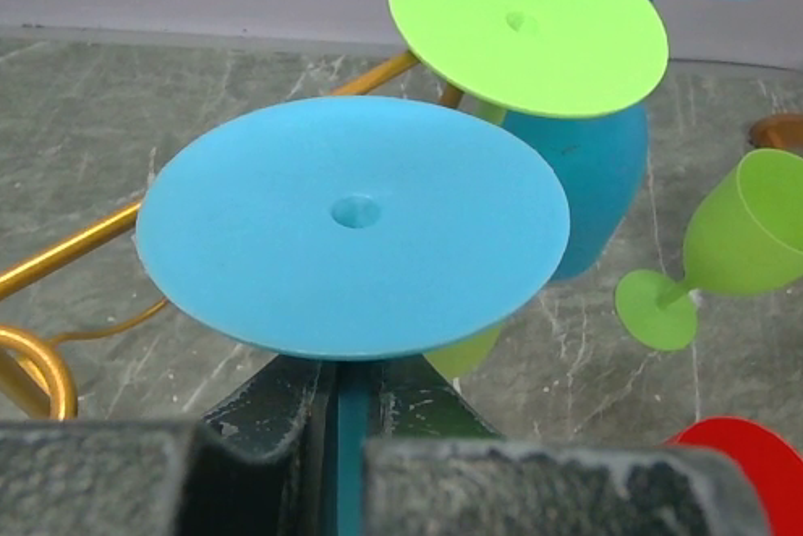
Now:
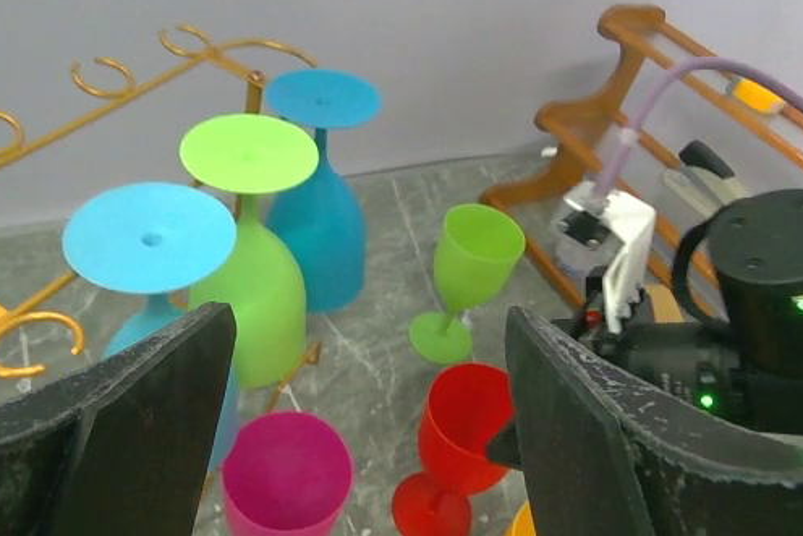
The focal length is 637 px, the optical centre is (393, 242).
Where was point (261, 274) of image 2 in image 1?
hidden
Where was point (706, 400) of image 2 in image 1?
out of view
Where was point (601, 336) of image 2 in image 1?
out of view
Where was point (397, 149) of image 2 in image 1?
hidden
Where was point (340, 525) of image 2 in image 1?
hidden
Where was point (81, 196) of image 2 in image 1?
[252, 14]
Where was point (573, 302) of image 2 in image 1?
out of view
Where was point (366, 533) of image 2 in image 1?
out of view
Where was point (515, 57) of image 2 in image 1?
out of view
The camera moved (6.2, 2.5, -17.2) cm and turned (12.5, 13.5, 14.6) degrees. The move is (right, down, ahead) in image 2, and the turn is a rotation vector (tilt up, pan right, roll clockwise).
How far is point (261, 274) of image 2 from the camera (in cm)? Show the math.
Match in image 1: hidden, so can't triangulate
Depth by eye ~ 38.7 cm
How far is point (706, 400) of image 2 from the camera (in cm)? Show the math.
Match in image 1: out of view, so can't triangulate
Depth by eye ~ 31.0 cm
